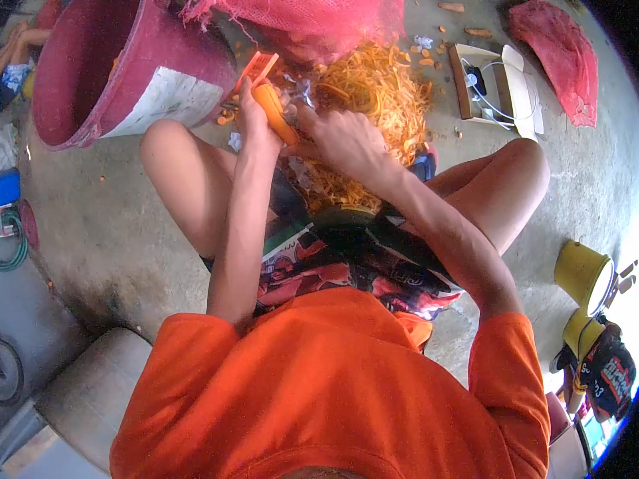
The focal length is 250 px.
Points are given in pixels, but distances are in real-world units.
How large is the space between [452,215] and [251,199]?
275 mm

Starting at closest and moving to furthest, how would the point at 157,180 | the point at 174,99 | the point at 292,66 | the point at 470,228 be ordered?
1. the point at 470,228
2. the point at 157,180
3. the point at 174,99
4. the point at 292,66

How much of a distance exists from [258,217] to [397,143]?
49.0 cm

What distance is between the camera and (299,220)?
778mm

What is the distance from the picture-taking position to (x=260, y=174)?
1.090ft

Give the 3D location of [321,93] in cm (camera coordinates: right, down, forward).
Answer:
(1.6, -41.0, 61.1)

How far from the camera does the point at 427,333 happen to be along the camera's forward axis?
402 mm

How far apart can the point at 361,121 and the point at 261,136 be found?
0.138 meters

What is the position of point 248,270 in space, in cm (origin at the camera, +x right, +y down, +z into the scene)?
(-10.4, 4.6, 35.0)

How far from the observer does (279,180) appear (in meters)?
0.754

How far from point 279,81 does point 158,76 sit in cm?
40.6

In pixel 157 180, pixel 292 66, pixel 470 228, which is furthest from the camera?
pixel 292 66

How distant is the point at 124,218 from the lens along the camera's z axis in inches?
32.96

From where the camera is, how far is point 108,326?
1.013 metres

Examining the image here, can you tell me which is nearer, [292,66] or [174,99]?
[174,99]

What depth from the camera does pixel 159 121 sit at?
0.303 m

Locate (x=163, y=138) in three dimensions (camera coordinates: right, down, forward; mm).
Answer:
(-236, -159, 301)

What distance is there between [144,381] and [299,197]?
65.5cm

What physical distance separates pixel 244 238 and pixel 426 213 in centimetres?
24.9

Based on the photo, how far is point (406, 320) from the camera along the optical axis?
1.213 ft

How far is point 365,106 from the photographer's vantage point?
55.4cm

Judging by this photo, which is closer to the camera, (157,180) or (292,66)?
(157,180)

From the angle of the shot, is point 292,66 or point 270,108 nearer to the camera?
point 270,108
